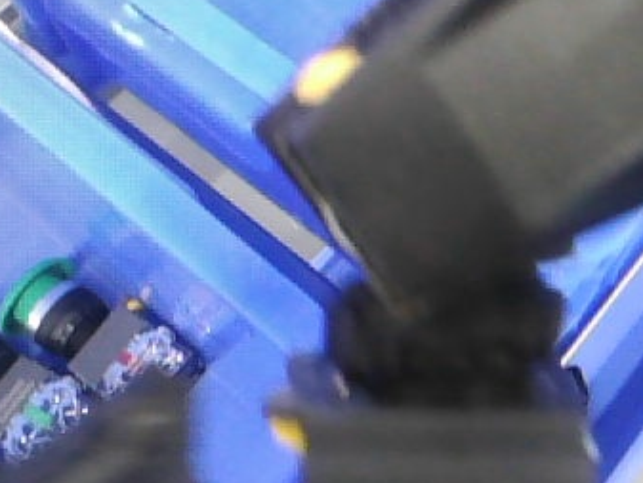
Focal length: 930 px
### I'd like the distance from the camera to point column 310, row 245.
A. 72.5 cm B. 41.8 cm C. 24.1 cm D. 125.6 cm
B

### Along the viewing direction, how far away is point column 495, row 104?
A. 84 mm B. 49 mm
A

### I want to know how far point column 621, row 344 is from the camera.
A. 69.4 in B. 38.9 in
B

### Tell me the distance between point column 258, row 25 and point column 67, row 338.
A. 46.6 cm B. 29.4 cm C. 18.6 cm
C

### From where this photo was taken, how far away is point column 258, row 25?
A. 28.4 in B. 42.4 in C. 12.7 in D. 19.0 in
D

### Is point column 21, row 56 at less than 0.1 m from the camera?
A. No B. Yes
A

